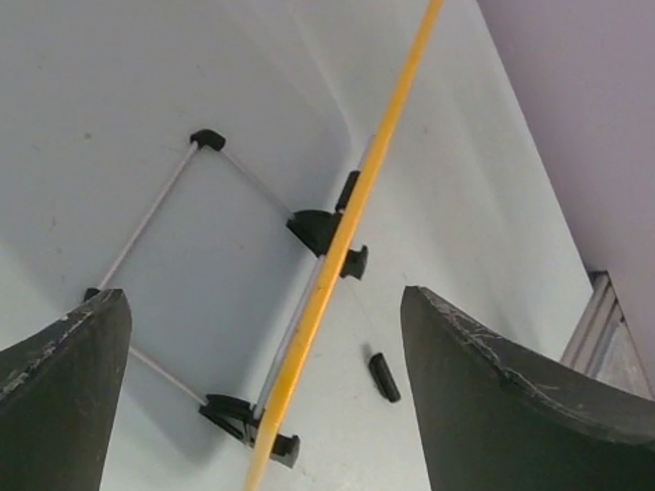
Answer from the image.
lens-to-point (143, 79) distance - 371 mm
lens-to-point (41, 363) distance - 88 mm
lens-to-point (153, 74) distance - 377 mm
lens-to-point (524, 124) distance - 794 mm
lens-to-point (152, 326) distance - 351 mm
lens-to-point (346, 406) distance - 463 mm
